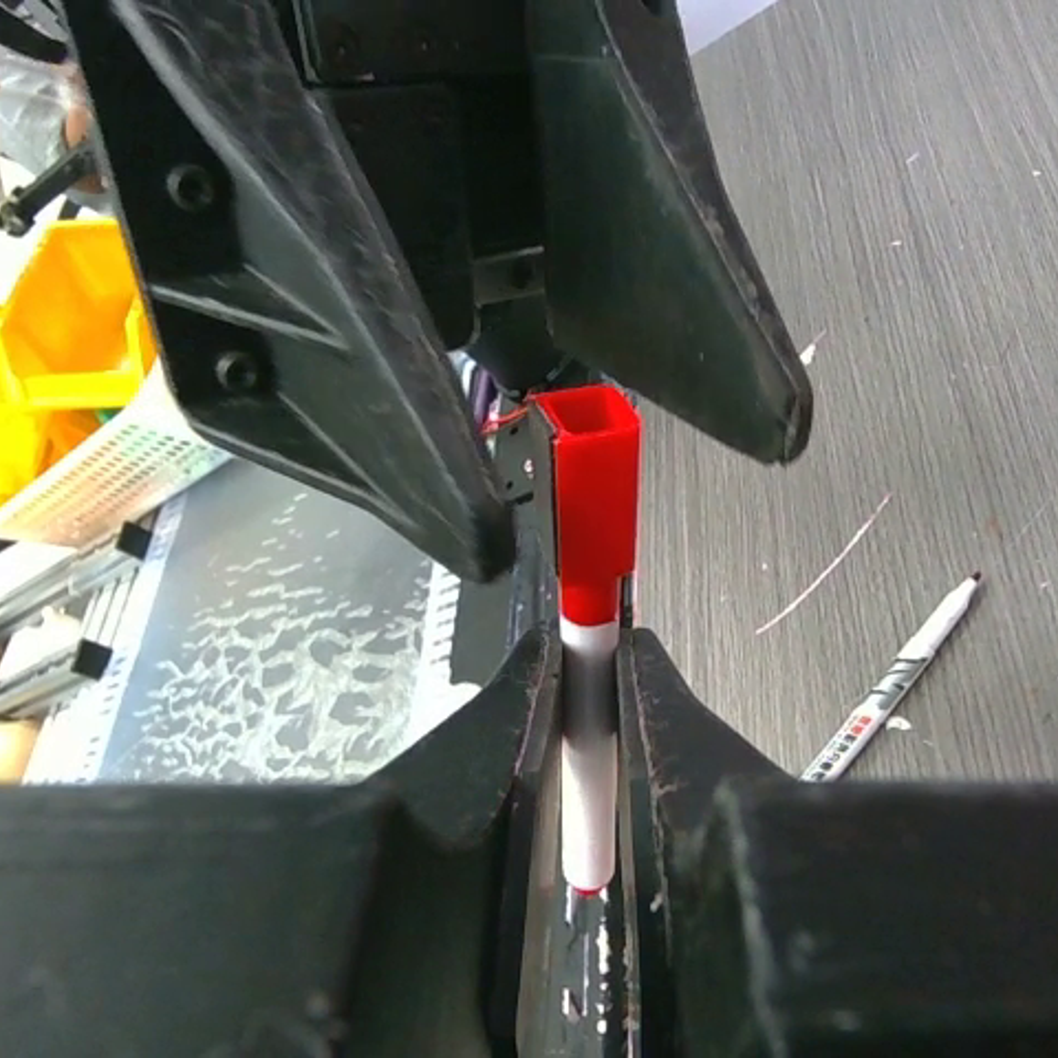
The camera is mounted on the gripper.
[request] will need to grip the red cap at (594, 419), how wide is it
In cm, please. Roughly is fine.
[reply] It's about 1 centimeter across.
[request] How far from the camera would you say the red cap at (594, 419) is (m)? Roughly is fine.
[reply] 0.12 meters, roughly.
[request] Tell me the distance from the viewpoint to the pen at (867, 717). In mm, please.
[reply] 312 millimeters or so.
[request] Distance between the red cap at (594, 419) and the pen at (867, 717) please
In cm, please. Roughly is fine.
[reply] Looks like 23 centimeters.
